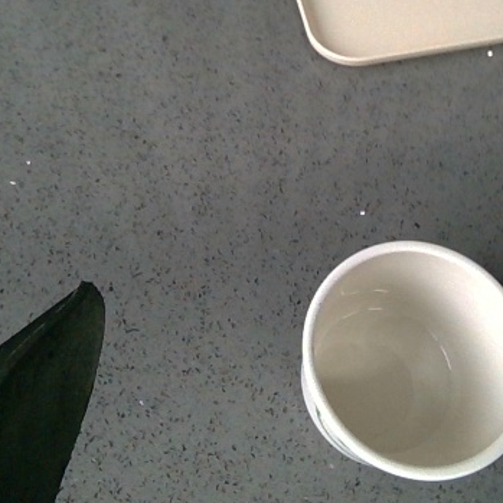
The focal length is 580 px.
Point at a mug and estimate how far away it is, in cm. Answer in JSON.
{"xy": [420, 384], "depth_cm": 30.2}
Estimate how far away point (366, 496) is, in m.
0.28
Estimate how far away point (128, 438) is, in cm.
28.8
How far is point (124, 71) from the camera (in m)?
0.39
